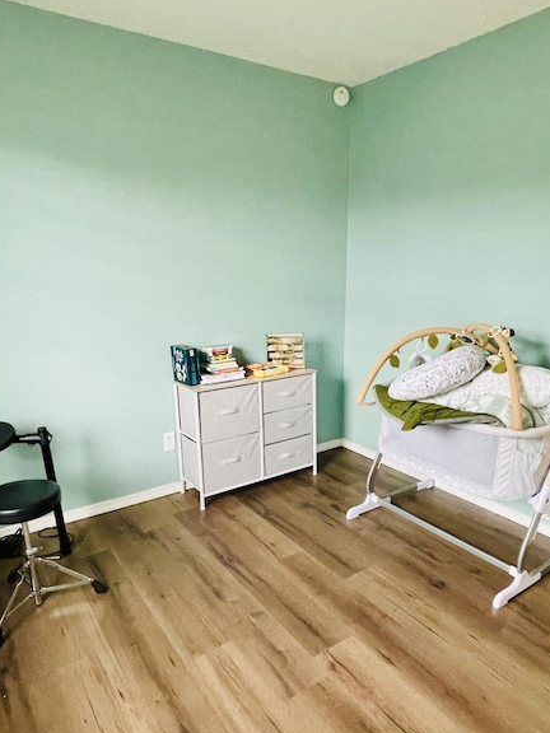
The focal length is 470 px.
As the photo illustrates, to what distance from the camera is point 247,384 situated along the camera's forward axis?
9.27ft

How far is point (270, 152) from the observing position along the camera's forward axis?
305cm

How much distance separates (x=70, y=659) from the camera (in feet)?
5.55

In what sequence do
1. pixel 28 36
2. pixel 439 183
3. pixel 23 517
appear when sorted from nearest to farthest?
pixel 23 517, pixel 28 36, pixel 439 183

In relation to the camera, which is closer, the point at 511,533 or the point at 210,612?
the point at 210,612

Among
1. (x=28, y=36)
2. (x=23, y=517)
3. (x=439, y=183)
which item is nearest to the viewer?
(x=23, y=517)

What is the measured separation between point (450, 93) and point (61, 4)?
78.3 inches

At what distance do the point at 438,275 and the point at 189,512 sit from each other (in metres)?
2.07

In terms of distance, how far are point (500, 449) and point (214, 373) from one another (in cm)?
161

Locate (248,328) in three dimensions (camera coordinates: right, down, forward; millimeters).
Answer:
(-165, -237, 3131)

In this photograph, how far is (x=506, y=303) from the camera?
2540 mm

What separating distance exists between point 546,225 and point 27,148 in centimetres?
253

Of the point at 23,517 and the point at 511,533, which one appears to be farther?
the point at 511,533

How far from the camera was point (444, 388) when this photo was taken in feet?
7.04

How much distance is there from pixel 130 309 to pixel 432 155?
1985mm

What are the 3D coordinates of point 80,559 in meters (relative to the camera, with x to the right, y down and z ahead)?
(-0.95, 0.96, 2.31)

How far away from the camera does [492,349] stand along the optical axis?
7.93 feet

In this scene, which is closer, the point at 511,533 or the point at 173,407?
the point at 511,533

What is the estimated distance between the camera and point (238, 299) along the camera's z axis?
10.0 ft

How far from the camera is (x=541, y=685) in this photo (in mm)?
1516

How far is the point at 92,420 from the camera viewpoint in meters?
2.65

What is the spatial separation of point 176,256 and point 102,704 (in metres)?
2.15

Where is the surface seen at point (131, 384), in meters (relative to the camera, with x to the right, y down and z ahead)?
(-0.82, 0.11, 2.75)
